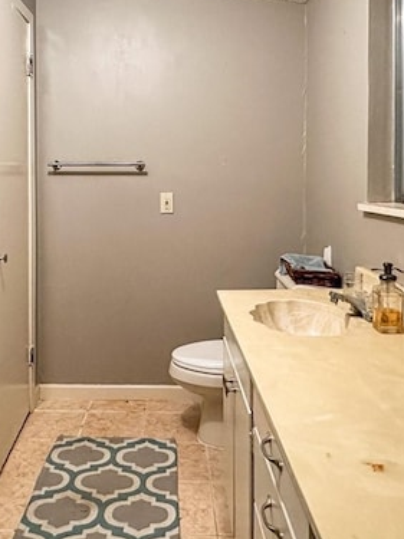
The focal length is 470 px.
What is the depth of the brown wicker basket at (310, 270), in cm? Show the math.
Opposite edges: (280, 267), (339, 273)
Physical size: about 26.1 cm
Size in the image = sqrt((339 - 280)^2 + (273 - 267)^2) = 59 px
Depth = focal length * physical size / size in the image = 470 * 26.1 / 59 = 207.9 cm
